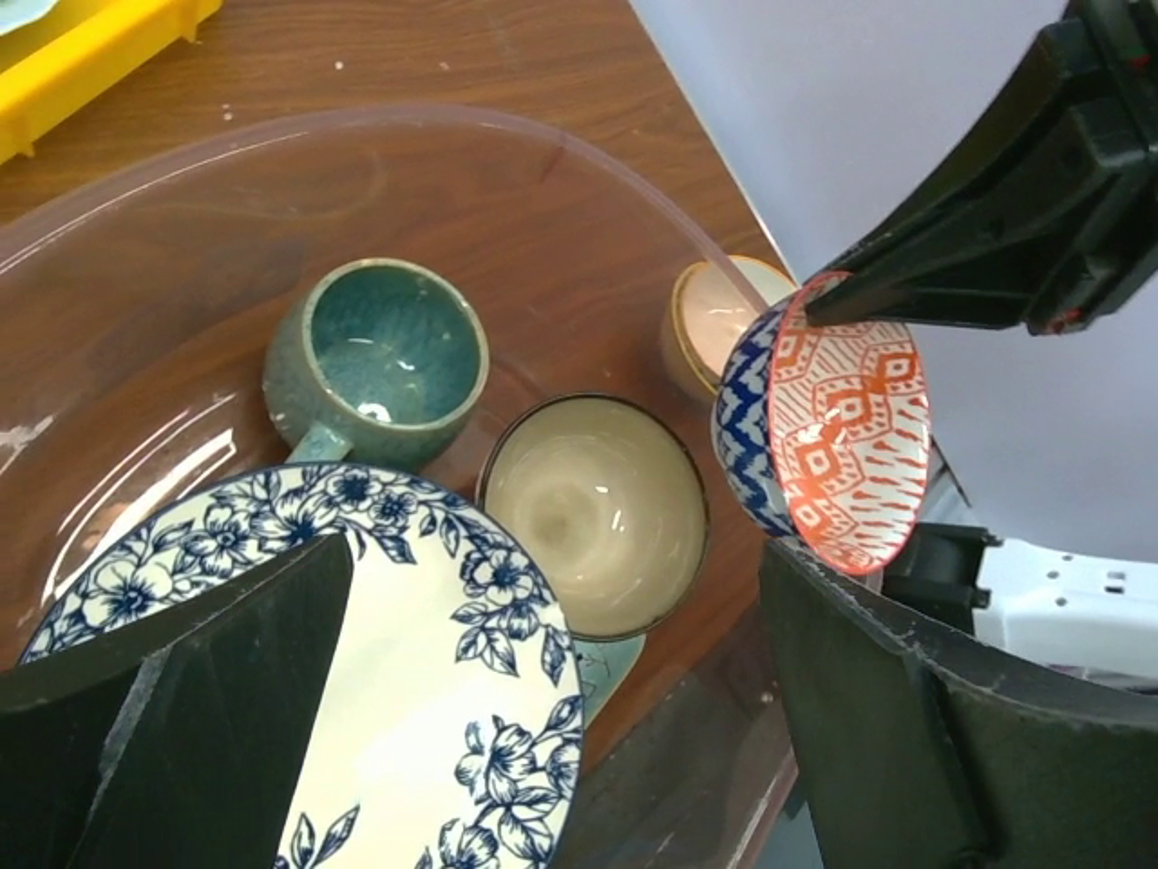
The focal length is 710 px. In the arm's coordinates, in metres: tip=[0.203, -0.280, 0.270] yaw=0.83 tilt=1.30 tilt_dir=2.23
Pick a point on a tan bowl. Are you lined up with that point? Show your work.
Tan bowl: pixel (588, 480)
Going straight down, the gripper lands at: (302, 665)
Gap right in the image ≈ 0.136 m
Gap up in the image ≈ 0.108 m
Image right, in the arm's axes = (cos(yaw), sin(yaw)) = (cos(0.83), sin(0.83)) = (0.675, 0.738)
Image up, in the arm's axes = (-sin(yaw), cos(yaw)) = (-0.738, 0.675)
Move = gap right × image right + gap up × image up = 0.136 × (0.675, 0.738) + 0.108 × (-0.738, 0.675) = (0.012, 0.173) m
New position = tip + move = (0.203, -0.280) + (0.012, 0.173) = (0.215, -0.107) m
Distance to move = √(0.012² + 0.173²) = 0.173 m
Lined up (within 0.02 m)? 0.173 ≥ 0.02, so no
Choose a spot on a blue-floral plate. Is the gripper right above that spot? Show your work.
Blue-floral plate: pixel (440, 764)
Going straight down, the gripper lands at: (302, 665)
Gap right in the image ≈ 0.051 m
Gap up in the image ≈ -0.044 m
Image right, in the arm's axes = (cos(yaw), sin(yaw)) = (cos(0.83), sin(0.83)) = (0.675, 0.738)
Image up, in the arm's axes = (-sin(yaw), cos(yaw)) = (-0.738, 0.675)
Move = gap right × image right + gap up × image up = 0.051 × (0.675, 0.738) + (-0.044) × (-0.738, 0.675) = (0.067, 0.008) m
New position = tip + move = (0.203, -0.280) + (0.067, 0.008) = (0.270, -0.272) m
Distance to move = √(0.067² + 0.008²) = 0.067 m
Lined up (within 0.02 m)? 0.067 ≥ 0.02, so no
